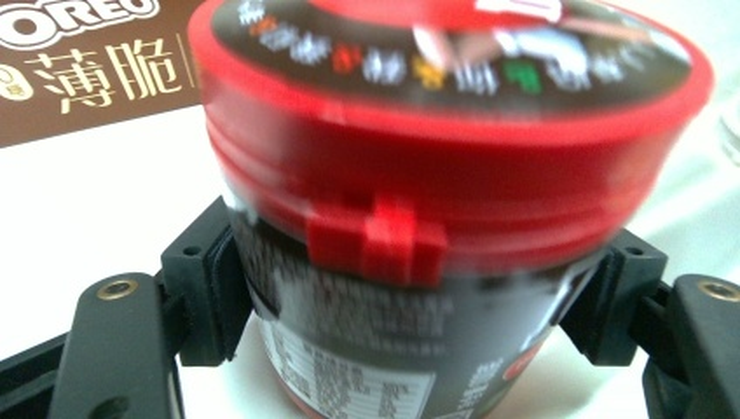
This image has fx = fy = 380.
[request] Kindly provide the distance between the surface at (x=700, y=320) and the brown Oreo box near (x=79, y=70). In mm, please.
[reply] Around 164 mm.
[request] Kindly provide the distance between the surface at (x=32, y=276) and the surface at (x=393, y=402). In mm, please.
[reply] Around 103 mm.
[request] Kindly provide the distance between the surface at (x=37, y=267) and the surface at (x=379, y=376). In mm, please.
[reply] Around 102 mm.
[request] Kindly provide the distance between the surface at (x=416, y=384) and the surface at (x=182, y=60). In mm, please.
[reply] Around 122 mm.
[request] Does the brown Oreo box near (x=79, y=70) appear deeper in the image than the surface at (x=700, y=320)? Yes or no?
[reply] Yes
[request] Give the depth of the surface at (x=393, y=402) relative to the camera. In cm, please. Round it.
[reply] Depth: 7 cm.
